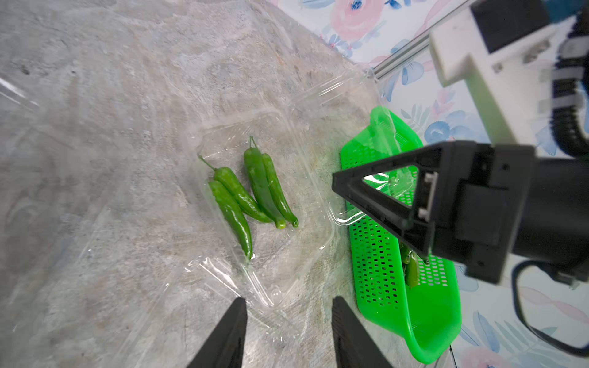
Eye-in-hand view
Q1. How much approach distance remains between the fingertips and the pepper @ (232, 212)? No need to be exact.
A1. About 5 inches.

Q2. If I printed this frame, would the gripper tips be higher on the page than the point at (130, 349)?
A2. Yes.

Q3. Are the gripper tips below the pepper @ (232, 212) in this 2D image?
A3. Yes.

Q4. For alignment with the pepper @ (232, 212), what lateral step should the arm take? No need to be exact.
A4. Looks like 2 inches to the left.

